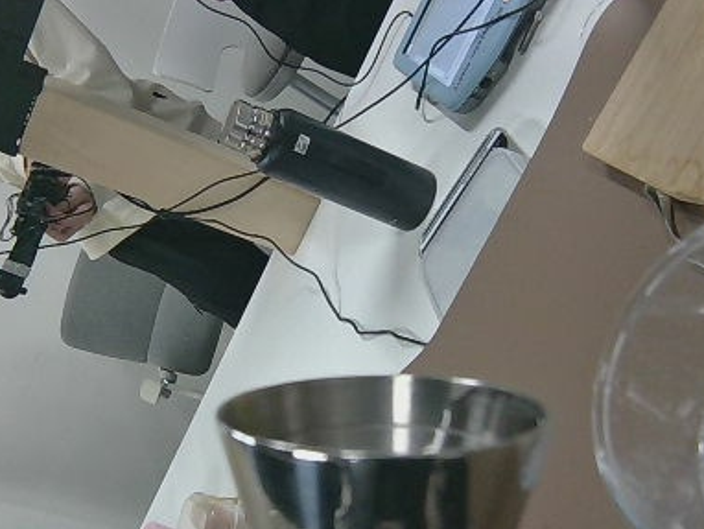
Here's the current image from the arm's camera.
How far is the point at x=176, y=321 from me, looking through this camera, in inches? ~89.1 inches
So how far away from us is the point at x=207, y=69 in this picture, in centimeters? ~200.3 centimeters
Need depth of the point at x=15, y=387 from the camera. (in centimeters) ~251.9 centimeters
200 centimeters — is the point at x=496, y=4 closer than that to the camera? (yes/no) yes
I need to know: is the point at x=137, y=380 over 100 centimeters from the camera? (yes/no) yes
